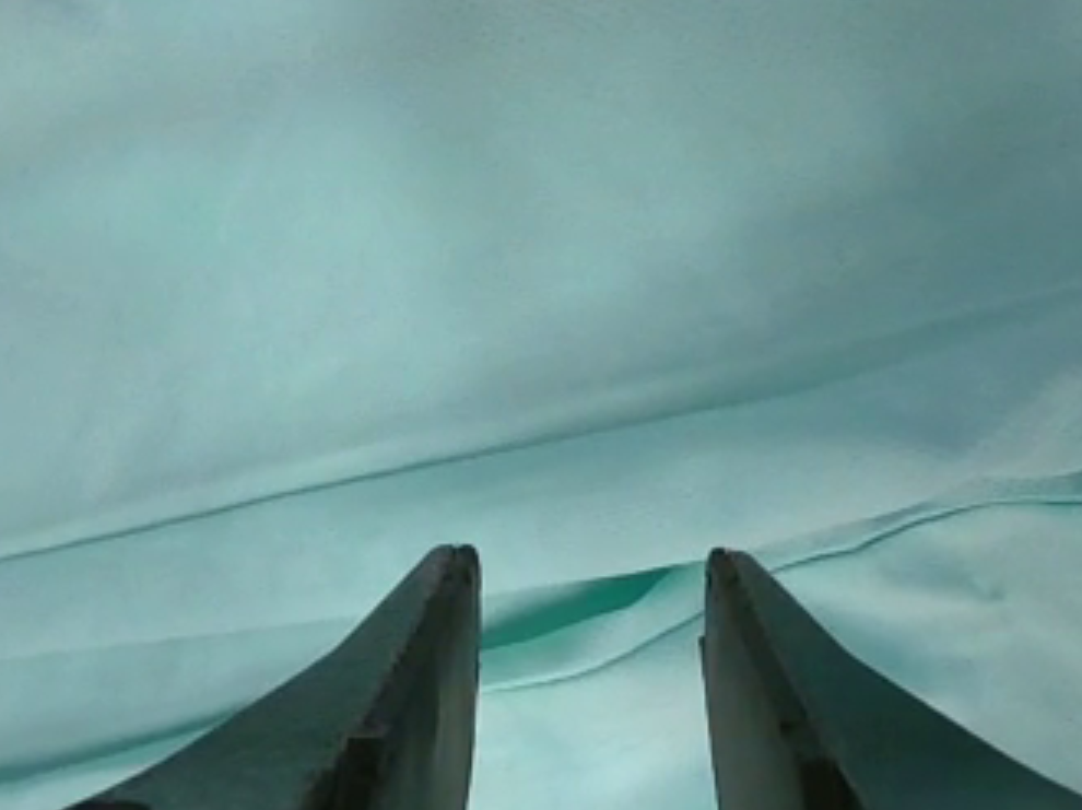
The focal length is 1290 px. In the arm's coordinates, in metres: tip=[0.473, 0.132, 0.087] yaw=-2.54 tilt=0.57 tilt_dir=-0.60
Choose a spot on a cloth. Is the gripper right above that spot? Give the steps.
Cloth: pixel (522, 201)
Spot straight below the gripper: (685, 388)
Offset right in the picture ≈ -0.026 m
Offset up in the picture ≈ 0.030 m
Picture right, in the arm's axes = (cos(yaw), sin(yaw)) = (cos(-2.54), sin(-2.54)) = (-0.824, -0.566)
Picture up, in the arm's axes = (-sin(yaw), cos(yaw)) = (0.566, -0.824)
Move = offset right × picture right + offset up × picture up = -0.026 × (-0.824, -0.566) + 0.030 × (0.566, -0.824) = (0.038, -0.010) m
Goal = tip + move = (0.473, 0.132) + (0.038, -0.010) = (0.511, 0.122) m
Distance to move = √(0.038² + (-0.010)²) = 0.039 m
Lined up (within 0.02 m)? 0.039 ≥ 0.02, so no
